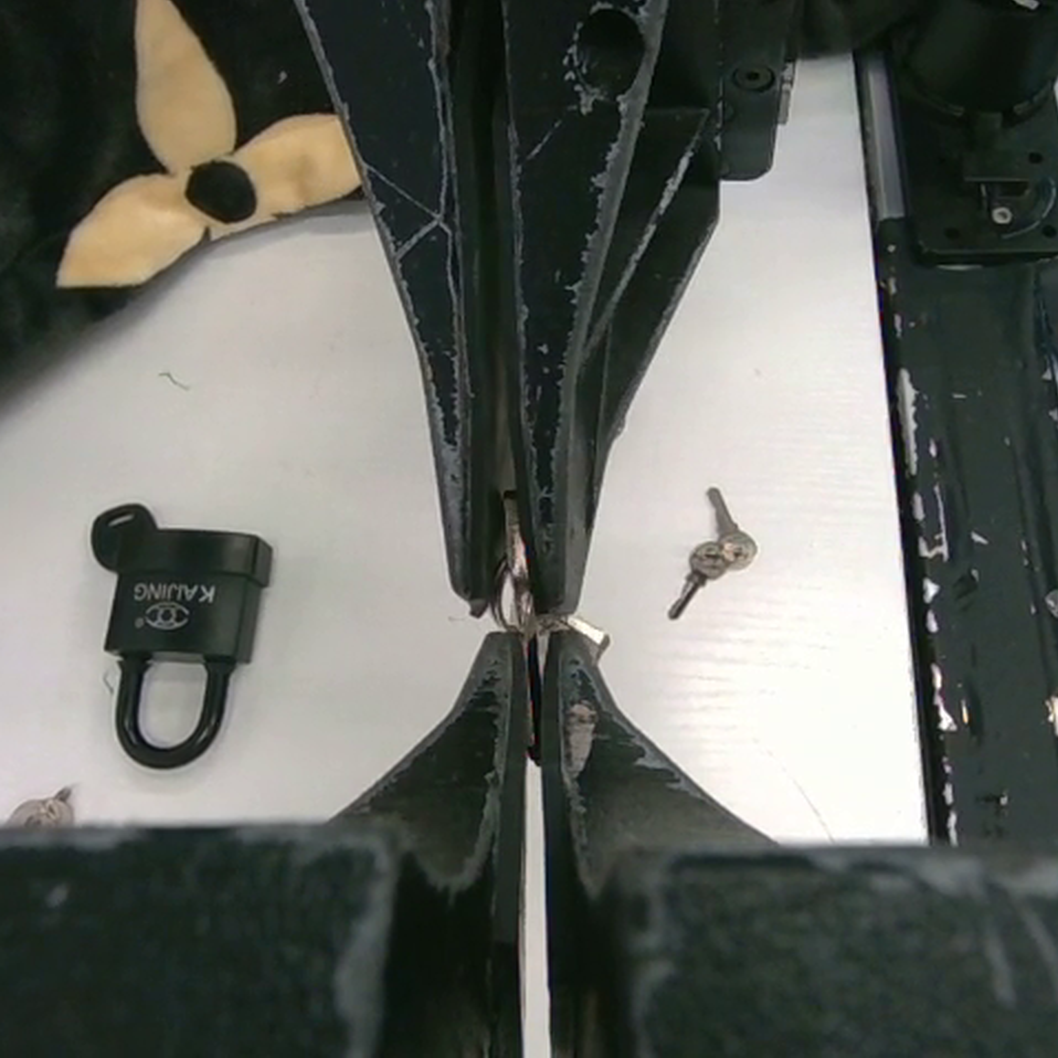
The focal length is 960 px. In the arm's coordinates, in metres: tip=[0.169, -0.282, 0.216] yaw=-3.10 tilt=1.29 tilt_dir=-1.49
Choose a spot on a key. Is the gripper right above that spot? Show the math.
Key: at (712, 562)
Where the gripper would land: (624, 812)
Offset right in the image ≈ 0.037 m
Offset up in the image ≈ 0.094 m
Image right, in the arm's axes = (cos(yaw), sin(yaw)) = (cos(-3.10), sin(-3.10)) = (-0.999, -0.042)
Image up, in the arm's axes = (-sin(yaw), cos(yaw)) = (0.042, -0.999)
Move = offset right * image right + offset up * image up = 0.037 * (-0.999, -0.042) + 0.094 * (0.042, -0.999) = (-0.033, -0.095) m
Target = tip + move = (0.169, -0.282) + (-0.033, -0.095) = (0.136, -0.377) m
Distance to move = sqrt((-0.033)^2 + (-0.095)^2) = 0.101 m
Lined up (within 0.02 m)? 0.101 >= 0.02, so no
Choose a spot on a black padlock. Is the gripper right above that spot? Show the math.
Black padlock: at (191, 573)
Where the gripper would land: (624, 812)
Offset right in the image ≈ -0.158 m
Offset up in the image ≈ 0.087 m
Image right, in the arm's axes = (cos(yaw), sin(yaw)) = (cos(-3.10), sin(-3.10)) = (-0.999, -0.042)
Image up, in the arm's axes = (-sin(yaw), cos(yaw)) = (0.042, -0.999)
Move = offset right * image right + offset up * image up = -0.158 * (-0.999, -0.042) + 0.087 * (0.042, -0.999) = (0.161, -0.080) m
Target = tip + move = (0.169, -0.282) + (0.161, -0.080) = (0.330, -0.362) m
Distance to move = sqrt(0.161^2 + (-0.080)^2) = 0.180 m
Lined up (within 0.02 m)? 0.180 >= 0.02, so no
